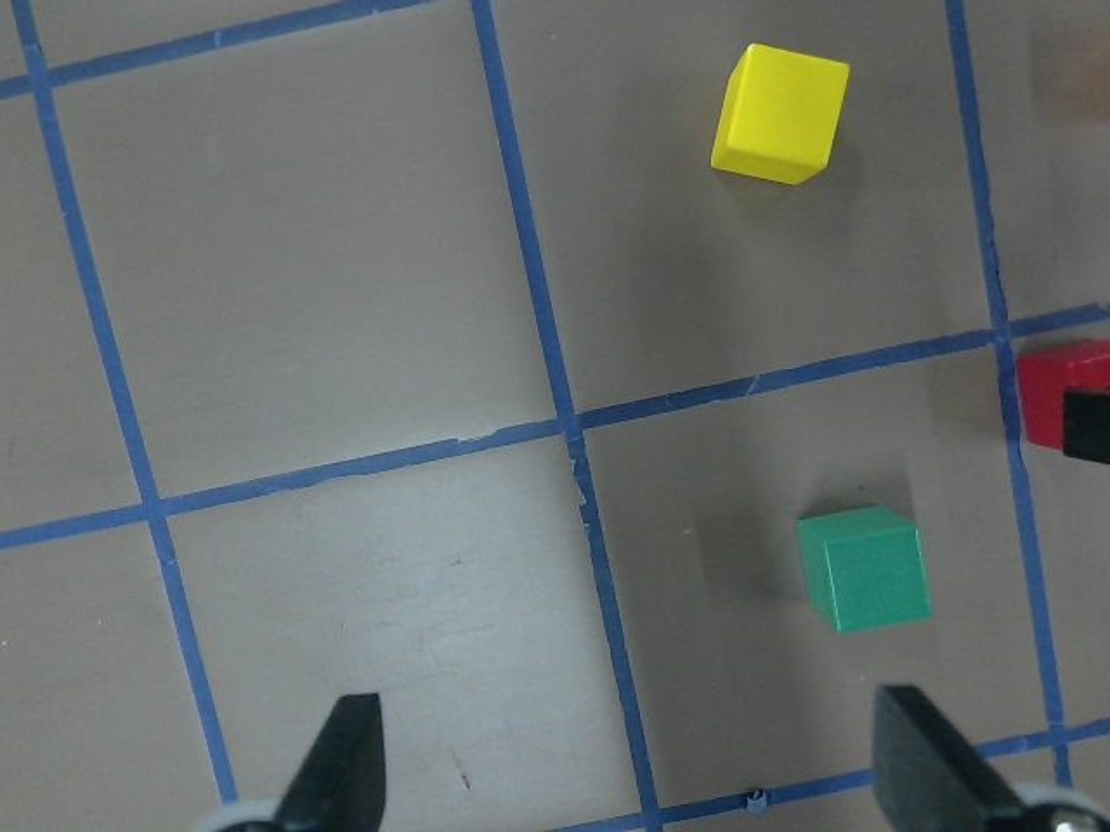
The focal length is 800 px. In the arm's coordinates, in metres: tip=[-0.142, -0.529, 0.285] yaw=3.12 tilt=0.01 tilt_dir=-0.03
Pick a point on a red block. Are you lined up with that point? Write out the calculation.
Red block: at (1081, 364)
Where the gripper would land: (587, 467)
Error right in the picture ≈ 0.241 m
Error up in the picture ≈ 0.058 m
Picture right, in the arm's axes = (cos(yaw), sin(yaw)) = (cos(3.12), sin(3.12)) = (-1.000, 0.022)
Picture up, in the arm's axes = (-sin(yaw), cos(yaw)) = (-0.022, -1.000)
Move = error right × picture right + error up × picture up = 0.241 × (-1.000, 0.022) + 0.058 × (-0.022, -1.000) = (-0.242, -0.053) m
New position = tip + move = (-0.142, -0.529) + (-0.242, -0.053) = (-0.384, -0.582) m
Length of the move = √((-0.242)² + (-0.053)²) = 0.248 m
Lined up (within 0.02 m)? 0.248 ≥ 0.02, so no
